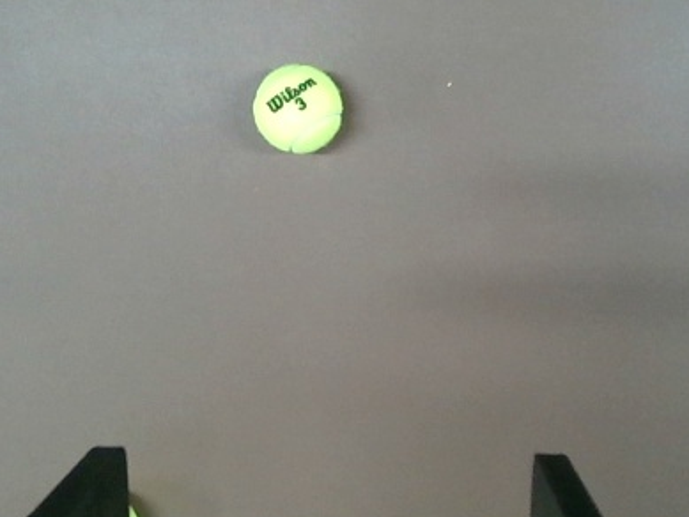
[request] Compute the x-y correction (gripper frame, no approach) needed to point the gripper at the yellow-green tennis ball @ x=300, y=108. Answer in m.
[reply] It's 0.045 m left and 0.123 m up in the gripper's frame.
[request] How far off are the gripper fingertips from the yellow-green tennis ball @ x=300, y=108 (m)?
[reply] That's about 0.379 m.
